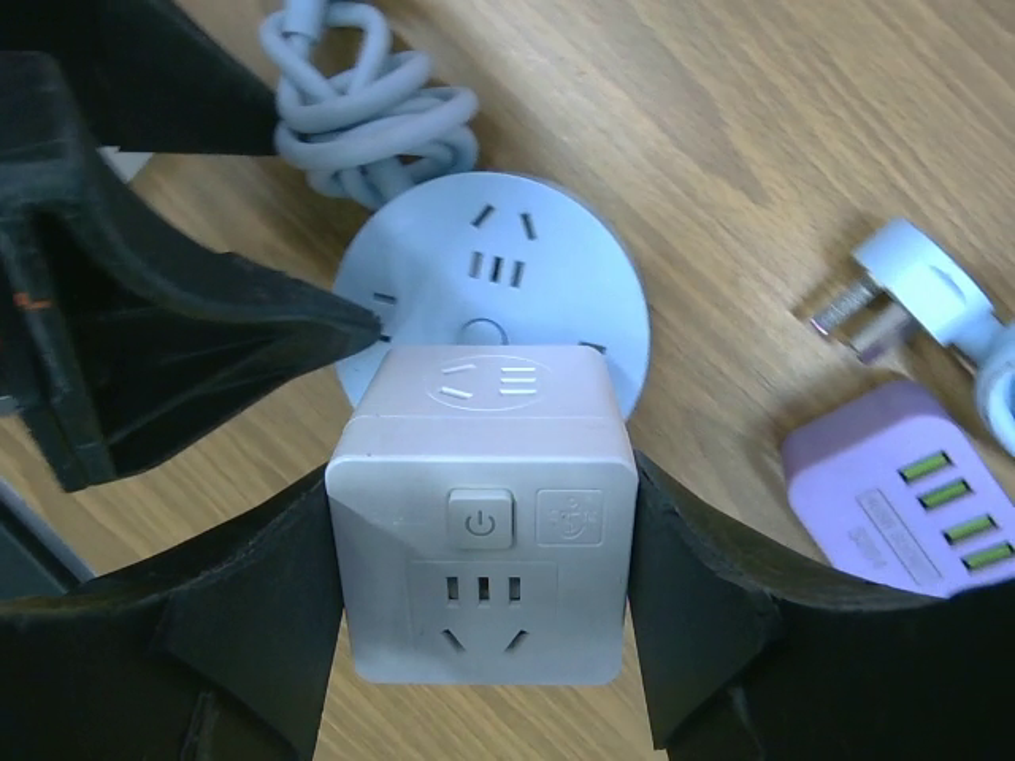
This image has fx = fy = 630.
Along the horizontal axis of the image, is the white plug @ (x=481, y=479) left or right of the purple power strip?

left

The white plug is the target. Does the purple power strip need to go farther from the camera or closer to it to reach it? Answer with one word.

closer

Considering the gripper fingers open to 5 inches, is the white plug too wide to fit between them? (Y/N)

N

